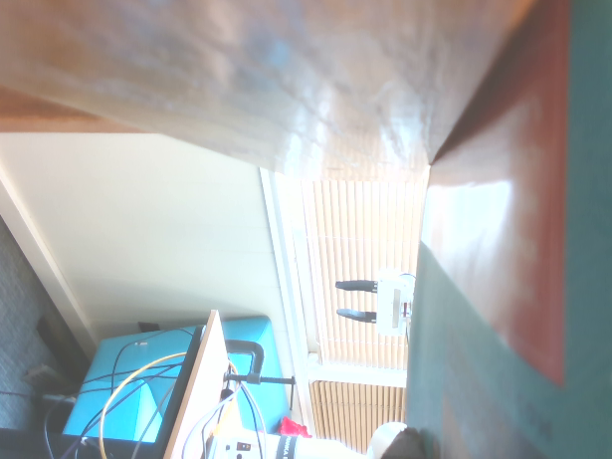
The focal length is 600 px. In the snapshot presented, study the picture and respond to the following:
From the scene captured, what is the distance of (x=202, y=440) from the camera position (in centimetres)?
126.3

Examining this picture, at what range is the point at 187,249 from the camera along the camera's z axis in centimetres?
250.6

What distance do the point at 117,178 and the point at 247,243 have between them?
1.855 ft

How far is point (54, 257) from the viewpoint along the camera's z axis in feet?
8.371

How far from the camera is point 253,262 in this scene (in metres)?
2.556

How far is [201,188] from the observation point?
2.264 meters

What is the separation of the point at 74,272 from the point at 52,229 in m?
0.263

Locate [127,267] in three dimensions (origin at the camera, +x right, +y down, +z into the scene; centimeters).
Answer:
(-76.1, 16.2, 259.2)

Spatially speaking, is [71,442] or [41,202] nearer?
[71,442]

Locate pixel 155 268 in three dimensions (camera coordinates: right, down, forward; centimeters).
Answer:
(-64.3, 16.6, 259.3)

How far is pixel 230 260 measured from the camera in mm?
2548

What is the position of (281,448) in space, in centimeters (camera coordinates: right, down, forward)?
(-6.2, 54.7, 152.2)

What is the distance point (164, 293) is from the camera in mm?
2713

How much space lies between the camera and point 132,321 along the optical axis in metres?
2.869

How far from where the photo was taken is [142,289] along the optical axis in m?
2.699

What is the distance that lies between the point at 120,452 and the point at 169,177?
1.005 meters

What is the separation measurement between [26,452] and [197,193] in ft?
3.376

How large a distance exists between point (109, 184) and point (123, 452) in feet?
3.421

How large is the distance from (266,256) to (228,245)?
6.56 inches
